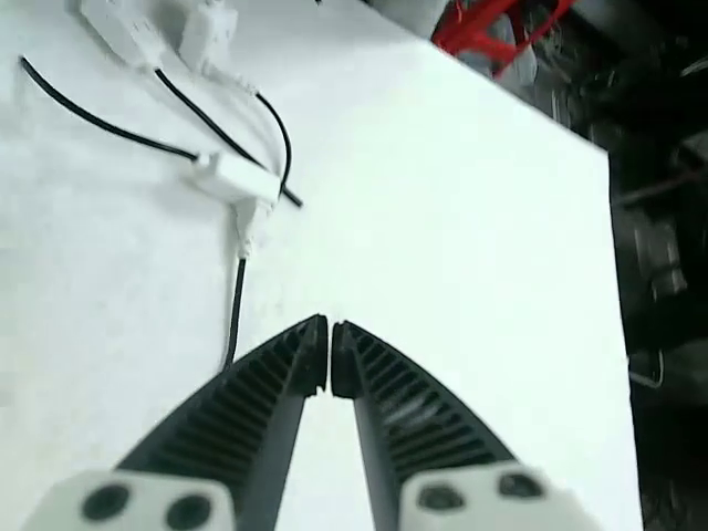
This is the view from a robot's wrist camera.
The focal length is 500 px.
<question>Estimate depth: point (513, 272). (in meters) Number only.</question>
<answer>0.466</answer>
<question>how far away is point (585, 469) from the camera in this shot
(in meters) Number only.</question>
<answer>0.424</answer>
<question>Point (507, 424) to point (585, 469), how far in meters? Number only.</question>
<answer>0.090</answer>
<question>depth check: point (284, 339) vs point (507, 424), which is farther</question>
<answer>point (507, 424)</answer>
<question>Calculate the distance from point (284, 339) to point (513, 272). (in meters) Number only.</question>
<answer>0.385</answer>
